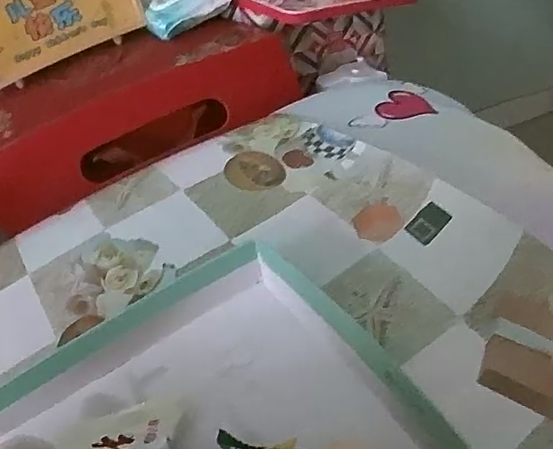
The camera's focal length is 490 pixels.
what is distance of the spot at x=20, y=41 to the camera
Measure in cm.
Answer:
48.2 cm
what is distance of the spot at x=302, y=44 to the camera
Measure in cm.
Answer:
57.4 cm
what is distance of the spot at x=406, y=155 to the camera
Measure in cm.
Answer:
35.3 cm
